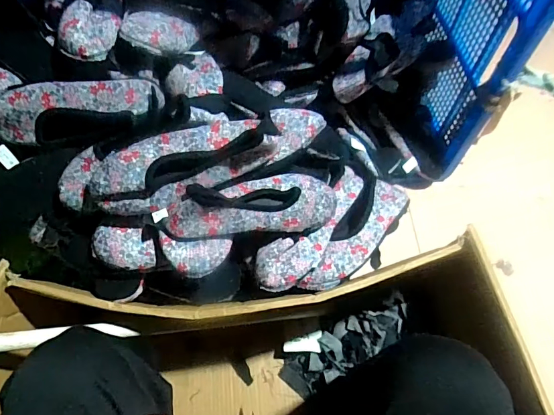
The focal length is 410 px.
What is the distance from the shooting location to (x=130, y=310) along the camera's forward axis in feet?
1.89

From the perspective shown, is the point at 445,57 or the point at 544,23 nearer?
the point at 544,23

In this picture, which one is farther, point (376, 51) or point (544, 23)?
point (376, 51)

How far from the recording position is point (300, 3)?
84.0cm

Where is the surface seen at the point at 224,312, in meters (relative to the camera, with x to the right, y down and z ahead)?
(-0.075, 0.150, 0.582)

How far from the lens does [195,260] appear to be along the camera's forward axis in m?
0.56

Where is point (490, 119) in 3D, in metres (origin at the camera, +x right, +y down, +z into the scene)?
(0.436, -0.180, 0.875)

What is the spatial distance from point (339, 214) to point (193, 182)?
0.825 ft

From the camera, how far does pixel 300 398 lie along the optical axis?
0.77 meters

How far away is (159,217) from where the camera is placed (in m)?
0.55

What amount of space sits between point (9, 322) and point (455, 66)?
1.03 m

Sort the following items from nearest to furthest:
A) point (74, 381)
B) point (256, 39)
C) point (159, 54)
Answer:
point (74, 381) < point (159, 54) < point (256, 39)

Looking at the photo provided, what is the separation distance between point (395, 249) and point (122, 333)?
2.187ft

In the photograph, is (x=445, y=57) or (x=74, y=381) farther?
(x=445, y=57)

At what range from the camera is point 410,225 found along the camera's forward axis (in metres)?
1.00

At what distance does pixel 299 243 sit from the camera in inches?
24.80

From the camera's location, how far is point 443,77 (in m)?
1.01

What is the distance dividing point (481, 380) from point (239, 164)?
1.210 feet

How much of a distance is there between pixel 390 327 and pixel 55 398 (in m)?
0.57

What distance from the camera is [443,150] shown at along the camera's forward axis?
3.379 feet

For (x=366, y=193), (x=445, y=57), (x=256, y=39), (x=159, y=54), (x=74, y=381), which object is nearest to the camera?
(x=74, y=381)

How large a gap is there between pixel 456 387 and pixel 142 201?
0.42 meters

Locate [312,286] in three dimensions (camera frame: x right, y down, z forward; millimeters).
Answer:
(52, 119, 624)
